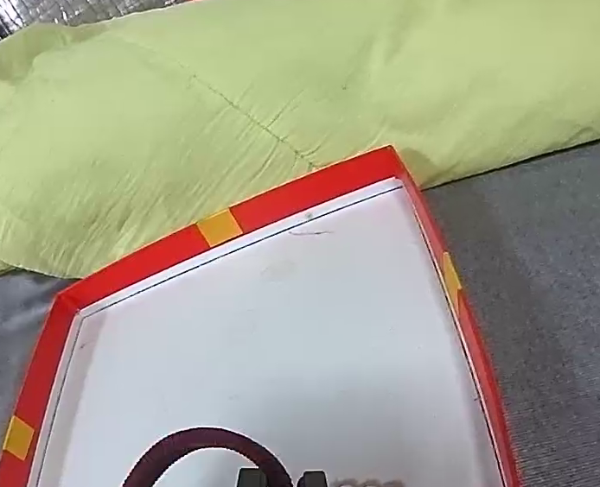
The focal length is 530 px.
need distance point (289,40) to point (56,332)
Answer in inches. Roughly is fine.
Somewhere around 10 inches.
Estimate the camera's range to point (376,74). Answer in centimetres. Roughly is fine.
That's 32 centimetres.
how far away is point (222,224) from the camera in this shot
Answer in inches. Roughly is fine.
Around 14 inches.
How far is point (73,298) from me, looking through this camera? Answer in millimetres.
Around 376 millimetres.
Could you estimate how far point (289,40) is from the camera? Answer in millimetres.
Estimated at 332 millimetres.
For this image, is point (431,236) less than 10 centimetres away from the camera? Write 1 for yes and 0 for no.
0
